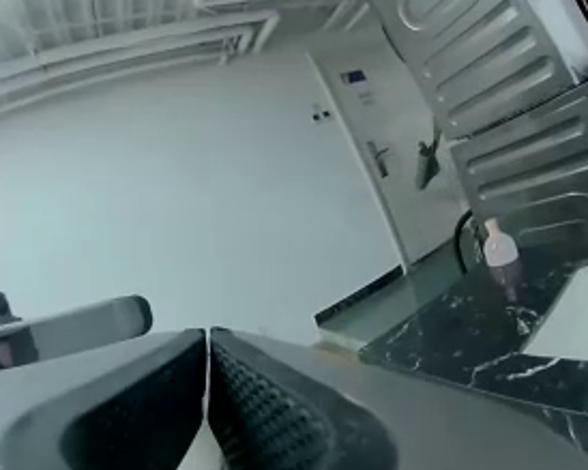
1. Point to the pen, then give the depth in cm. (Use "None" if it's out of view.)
None
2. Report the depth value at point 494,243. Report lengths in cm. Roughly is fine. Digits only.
79
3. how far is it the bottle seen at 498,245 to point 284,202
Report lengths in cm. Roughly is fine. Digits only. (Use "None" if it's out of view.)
178
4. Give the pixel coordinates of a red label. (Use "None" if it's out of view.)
None
